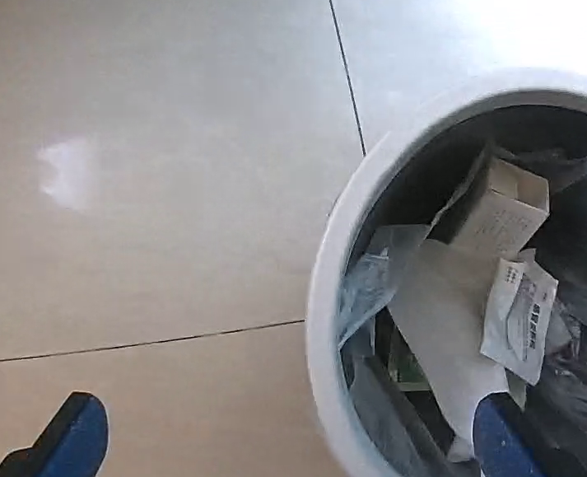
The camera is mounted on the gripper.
<question>What is the distance between the camera and the pale tiled floor at x=136, y=158? No need to be exact.</question>
<answer>19 inches</answer>
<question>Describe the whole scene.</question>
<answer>A round bin with a pale rim stands on a glossy, light tiled floor, seen from above. Inside it are a dark liner, a small open box, crumpled clear plastic, a pale sheet and a small printed packet. Two blue and black gripper fingertips show at the bottom of the view.</answer>
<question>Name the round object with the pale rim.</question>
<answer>A trash bin</answer>
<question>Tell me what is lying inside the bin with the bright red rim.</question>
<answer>The bin's rim is white or pale grey, not red, and it holds discarded packaging such as a small box, a printed packet and plastic.</answer>
<question>Judge whether the spot at pixel x=368, y=56 lies more than 26 inches away from the camera. Yes or no?</question>
<answer>no</answer>
